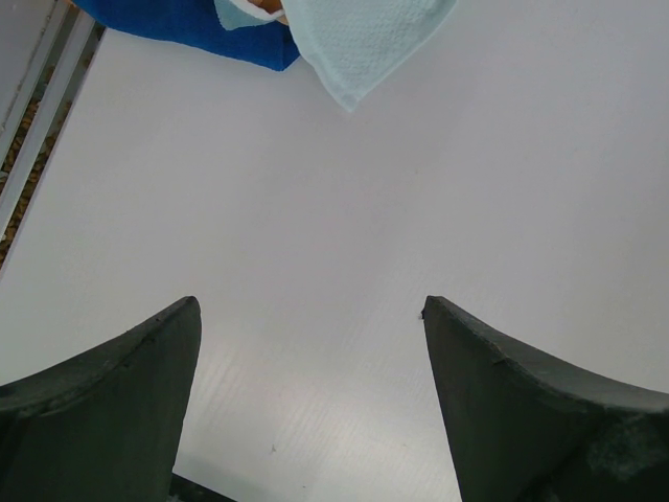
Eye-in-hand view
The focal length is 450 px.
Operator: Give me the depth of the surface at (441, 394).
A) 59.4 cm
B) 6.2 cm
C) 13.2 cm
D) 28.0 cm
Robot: C
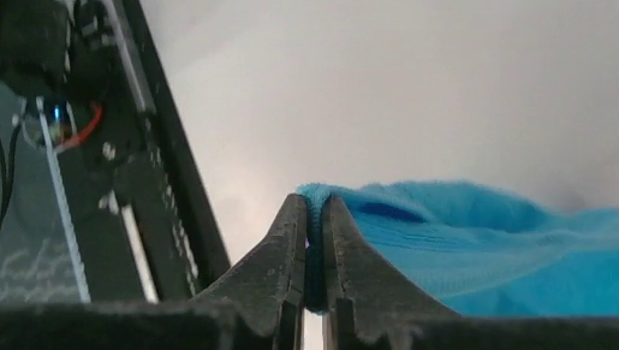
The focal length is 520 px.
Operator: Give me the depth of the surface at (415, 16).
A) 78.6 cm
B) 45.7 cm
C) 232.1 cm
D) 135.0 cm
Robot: B
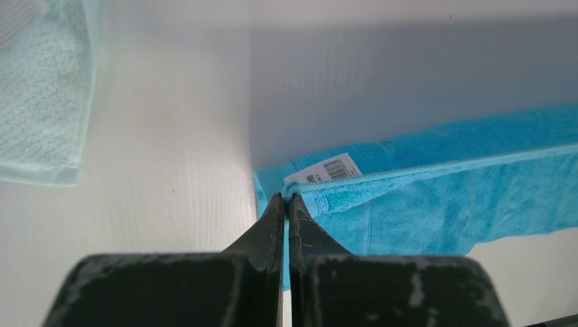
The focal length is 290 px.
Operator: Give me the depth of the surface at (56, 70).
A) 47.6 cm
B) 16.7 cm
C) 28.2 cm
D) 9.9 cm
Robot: B
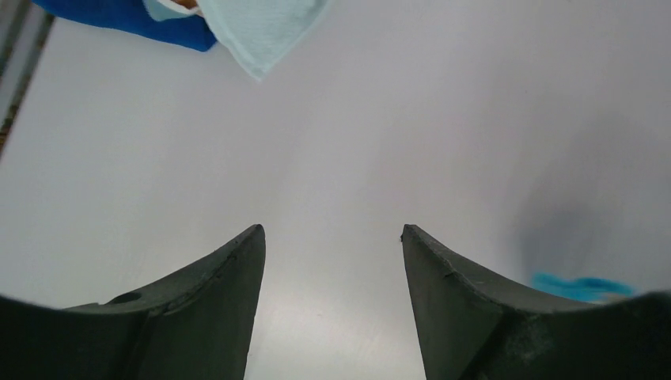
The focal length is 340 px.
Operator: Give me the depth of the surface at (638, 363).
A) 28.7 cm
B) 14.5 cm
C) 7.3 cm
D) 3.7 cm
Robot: D
